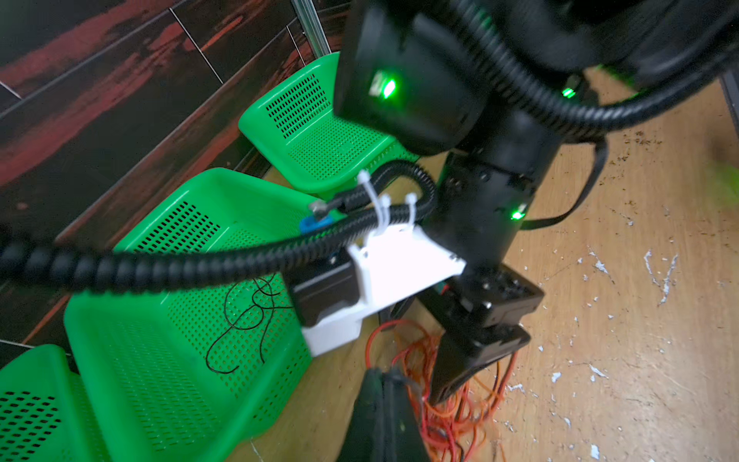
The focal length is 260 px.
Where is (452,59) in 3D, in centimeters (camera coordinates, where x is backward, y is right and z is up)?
(-9.0, 2.5, 5.7)

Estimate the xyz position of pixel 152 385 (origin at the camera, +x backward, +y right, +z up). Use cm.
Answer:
(-27.9, -24.7, -15.2)

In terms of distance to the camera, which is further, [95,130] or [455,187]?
[95,130]

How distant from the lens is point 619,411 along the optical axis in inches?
8.06

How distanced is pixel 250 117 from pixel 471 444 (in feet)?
1.957

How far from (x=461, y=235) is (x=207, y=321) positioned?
39.2 cm

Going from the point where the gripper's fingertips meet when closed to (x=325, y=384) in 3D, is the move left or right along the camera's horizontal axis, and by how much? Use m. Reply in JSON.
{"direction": "left", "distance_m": 0.060}

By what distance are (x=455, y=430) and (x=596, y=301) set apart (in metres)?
0.176

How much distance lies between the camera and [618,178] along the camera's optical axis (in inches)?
12.27

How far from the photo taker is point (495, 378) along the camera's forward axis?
0.240 metres

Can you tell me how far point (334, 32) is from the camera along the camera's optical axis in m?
0.635

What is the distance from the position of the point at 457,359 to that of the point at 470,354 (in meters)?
0.012

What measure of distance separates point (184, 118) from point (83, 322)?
31.4cm

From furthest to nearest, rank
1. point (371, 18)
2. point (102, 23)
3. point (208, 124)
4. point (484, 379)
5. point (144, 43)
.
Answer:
point (208, 124), point (144, 43), point (102, 23), point (484, 379), point (371, 18)

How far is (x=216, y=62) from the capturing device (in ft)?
1.543

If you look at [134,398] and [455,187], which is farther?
[134,398]

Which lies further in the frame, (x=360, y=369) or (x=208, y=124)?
(x=208, y=124)

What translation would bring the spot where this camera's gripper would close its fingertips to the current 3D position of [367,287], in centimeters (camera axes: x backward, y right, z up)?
(-2.7, -0.5, 2.8)

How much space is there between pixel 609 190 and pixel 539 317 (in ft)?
0.577

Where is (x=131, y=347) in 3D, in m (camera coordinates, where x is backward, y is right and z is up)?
(-0.318, -0.307, -0.129)

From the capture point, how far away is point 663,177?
0.297 metres

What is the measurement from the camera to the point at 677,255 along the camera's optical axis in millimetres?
251

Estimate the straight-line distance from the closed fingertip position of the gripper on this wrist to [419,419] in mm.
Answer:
171

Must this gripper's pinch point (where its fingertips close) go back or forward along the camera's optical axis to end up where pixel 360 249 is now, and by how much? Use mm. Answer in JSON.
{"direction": "forward", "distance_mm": 30}

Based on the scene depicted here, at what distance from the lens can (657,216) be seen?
276mm

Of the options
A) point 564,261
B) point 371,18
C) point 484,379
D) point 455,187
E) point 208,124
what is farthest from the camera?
point 208,124

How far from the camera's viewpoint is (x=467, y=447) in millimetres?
221
